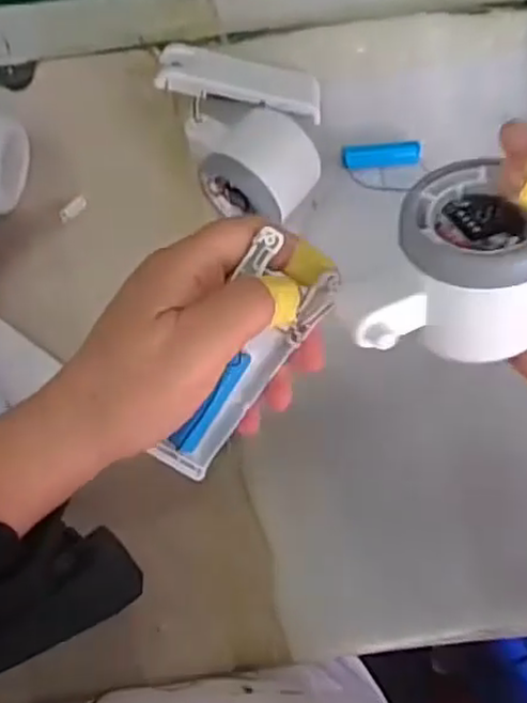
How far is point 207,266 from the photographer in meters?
0.277

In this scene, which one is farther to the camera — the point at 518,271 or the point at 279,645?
the point at 279,645

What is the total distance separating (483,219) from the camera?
0.864ft

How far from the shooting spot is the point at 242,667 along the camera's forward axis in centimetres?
41.9

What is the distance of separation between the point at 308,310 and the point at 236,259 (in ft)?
0.114

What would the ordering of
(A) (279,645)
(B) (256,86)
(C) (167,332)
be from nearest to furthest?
(C) (167,332), (A) (279,645), (B) (256,86)

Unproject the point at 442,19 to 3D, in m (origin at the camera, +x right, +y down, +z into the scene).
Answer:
(0.118, -0.218, 0.512)

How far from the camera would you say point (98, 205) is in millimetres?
470

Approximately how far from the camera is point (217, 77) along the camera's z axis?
0.465 m

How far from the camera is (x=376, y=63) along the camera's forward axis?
1.643ft

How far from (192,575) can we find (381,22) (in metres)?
0.379

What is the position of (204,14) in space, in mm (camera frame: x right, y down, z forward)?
(-40, -221, 502)

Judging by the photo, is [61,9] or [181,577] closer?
[181,577]

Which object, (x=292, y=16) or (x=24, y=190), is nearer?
(x=24, y=190)

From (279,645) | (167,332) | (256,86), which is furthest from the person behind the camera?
(256,86)

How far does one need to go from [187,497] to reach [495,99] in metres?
0.328

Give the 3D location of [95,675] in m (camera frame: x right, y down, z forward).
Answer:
(-0.099, 0.191, 0.408)

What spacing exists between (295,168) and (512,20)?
7.65 inches

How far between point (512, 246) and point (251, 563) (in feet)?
0.834

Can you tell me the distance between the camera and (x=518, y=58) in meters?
0.512

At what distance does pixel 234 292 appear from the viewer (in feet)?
0.862

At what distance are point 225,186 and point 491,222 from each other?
0.217 metres

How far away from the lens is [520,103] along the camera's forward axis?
0.506 metres
